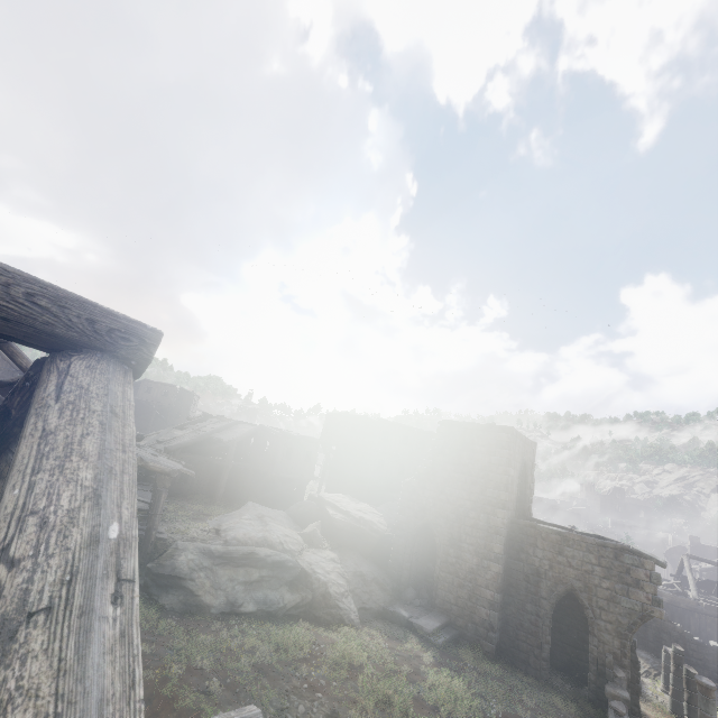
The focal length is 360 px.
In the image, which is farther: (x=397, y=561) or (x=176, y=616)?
(x=397, y=561)

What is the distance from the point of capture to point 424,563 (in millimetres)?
20688

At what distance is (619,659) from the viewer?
14.7m

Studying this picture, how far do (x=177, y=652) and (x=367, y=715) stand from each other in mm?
5485

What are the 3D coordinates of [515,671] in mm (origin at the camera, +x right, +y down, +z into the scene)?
(6863, 13701, 15742)

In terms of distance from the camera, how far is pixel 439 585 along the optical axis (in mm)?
18562

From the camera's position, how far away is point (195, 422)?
30750mm

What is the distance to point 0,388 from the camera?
1933 centimetres

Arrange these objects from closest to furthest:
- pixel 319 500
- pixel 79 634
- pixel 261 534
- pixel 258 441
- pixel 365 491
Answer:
1. pixel 79 634
2. pixel 261 534
3. pixel 319 500
4. pixel 258 441
5. pixel 365 491

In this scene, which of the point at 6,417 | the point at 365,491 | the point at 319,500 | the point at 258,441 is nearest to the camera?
the point at 6,417

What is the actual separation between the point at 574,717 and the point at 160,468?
18644 mm

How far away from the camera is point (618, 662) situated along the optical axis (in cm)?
1473

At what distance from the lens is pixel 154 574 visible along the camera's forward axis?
12766mm

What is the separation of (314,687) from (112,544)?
40.8 ft

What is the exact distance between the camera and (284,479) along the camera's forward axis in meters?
29.9

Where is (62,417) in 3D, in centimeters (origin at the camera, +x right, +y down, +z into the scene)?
(-149, 30, 180)

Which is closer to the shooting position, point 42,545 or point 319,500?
point 42,545

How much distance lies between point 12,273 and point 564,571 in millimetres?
21309

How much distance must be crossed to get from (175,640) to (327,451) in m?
27.9

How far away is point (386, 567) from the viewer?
2155cm

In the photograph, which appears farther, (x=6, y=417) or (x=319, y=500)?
(x=319, y=500)

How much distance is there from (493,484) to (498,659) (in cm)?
766

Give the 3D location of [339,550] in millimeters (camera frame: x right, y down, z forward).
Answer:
(-1095, 10673, 20031)
